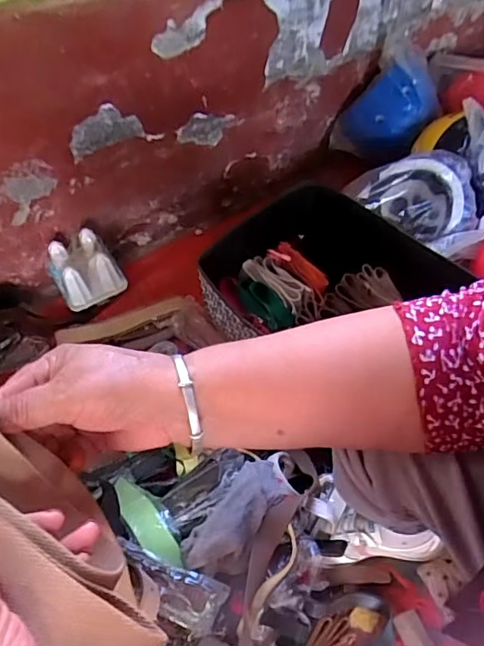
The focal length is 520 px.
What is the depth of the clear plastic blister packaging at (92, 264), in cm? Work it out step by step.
Opposite edges: (55, 239), (92, 307)
Actual size ≈ 15.3 cm
Apparent size = √((92 − 55)² + (307 − 239)²) = 77 px
Depth = focal length × actual size ÷ apparent size = 520 × 15.3 ÷ 77 = 103.3 cm
